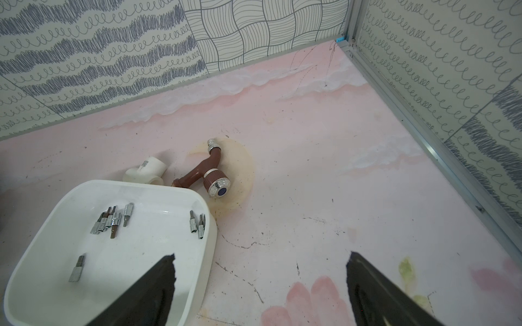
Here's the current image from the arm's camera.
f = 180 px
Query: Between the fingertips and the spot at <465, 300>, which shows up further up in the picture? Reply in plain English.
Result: The fingertips are further up in the picture.
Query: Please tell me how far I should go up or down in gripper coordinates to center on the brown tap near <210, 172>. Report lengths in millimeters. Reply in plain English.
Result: The up/down move of the end effector in its own frame that lines it up with the brown tap near <210, 172> is 62 mm down.
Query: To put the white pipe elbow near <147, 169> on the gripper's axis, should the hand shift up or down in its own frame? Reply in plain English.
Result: To aim directly at the white pipe elbow near <147, 169>, the end effector must shift, in its own frame, down.
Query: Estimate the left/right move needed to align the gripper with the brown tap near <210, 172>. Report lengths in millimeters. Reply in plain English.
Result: The horizontal offset in the image from the tool tip to the brown tap near <210, 172> is 81 mm left.
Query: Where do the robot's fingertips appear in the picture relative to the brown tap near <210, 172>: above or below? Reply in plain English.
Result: The robot's fingertips appear below the brown tap near <210, 172> in the picture.
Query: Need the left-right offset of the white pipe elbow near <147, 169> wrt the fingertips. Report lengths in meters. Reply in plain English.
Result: The TCP must translate sideways to align with the white pipe elbow near <147, 169>, by 0.193 m left.
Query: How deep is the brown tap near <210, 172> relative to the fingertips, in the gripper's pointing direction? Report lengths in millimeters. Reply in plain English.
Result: The approach-axis offset between the TCP and the brown tap near <210, 172> is 193 mm.
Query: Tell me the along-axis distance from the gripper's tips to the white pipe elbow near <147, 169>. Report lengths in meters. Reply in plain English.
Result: The forward offset of the white pipe elbow near <147, 169> from the gripper's fingertips along the approach axis is 0.208 m.
